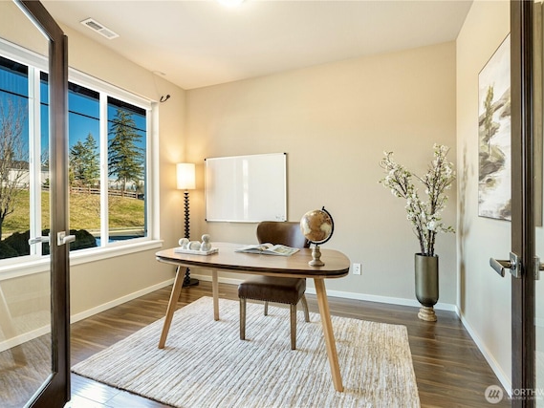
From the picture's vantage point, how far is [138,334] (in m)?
2.31

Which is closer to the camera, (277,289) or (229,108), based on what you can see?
(277,289)

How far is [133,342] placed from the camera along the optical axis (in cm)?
219

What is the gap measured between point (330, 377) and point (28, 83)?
8.21 feet

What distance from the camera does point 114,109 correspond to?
3195mm

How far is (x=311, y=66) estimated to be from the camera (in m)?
3.39

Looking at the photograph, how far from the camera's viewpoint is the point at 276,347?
2114 mm

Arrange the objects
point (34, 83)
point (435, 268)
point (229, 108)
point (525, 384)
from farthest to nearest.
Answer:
point (229, 108) → point (435, 268) → point (34, 83) → point (525, 384)

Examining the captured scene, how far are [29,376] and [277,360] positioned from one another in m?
1.43

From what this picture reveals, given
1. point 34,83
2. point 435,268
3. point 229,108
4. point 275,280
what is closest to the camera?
point 34,83

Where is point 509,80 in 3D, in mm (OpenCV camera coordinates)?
(1353, -704, 1584)

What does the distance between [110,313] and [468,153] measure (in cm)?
375

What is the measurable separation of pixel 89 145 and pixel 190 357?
243 cm

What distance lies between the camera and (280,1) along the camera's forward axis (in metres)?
2.23

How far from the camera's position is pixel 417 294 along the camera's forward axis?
2651mm

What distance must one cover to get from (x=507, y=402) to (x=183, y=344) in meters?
2.12

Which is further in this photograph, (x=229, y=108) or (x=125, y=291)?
(x=229, y=108)

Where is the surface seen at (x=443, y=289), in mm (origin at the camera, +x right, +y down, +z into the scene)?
(1796, 904, 2901)

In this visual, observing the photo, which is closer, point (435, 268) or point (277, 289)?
point (277, 289)

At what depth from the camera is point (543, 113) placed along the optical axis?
92cm

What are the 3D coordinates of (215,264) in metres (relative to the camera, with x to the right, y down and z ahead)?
(-0.37, 0.39, 1.76)

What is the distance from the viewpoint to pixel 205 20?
2.47 metres

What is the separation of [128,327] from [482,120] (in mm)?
3380
